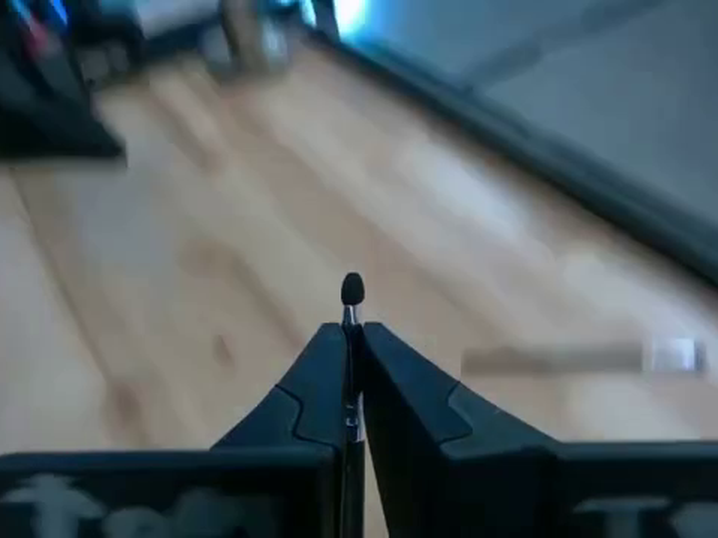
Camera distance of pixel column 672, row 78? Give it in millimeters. About 1952 millimeters
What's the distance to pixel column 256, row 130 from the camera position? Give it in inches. About 18.2 inches
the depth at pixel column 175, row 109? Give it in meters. About 0.490 meters
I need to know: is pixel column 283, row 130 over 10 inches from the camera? Yes
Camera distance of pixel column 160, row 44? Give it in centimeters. About 54.5 centimeters
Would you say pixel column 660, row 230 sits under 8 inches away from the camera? No
